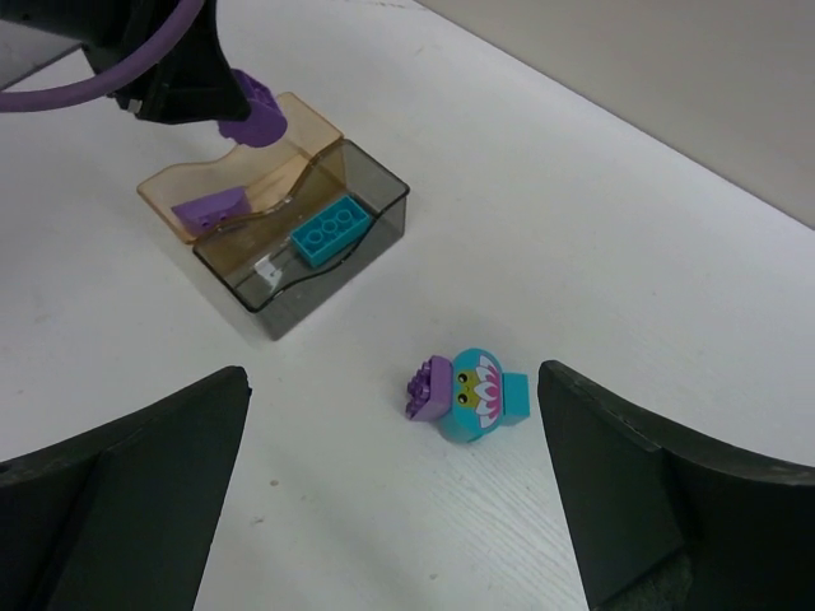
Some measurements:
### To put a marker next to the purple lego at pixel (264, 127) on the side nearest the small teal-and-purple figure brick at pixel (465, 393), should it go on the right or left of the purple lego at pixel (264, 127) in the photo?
right

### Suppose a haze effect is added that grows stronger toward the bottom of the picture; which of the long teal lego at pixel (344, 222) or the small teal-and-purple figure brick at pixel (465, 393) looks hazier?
the small teal-and-purple figure brick

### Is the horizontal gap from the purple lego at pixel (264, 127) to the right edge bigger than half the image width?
yes

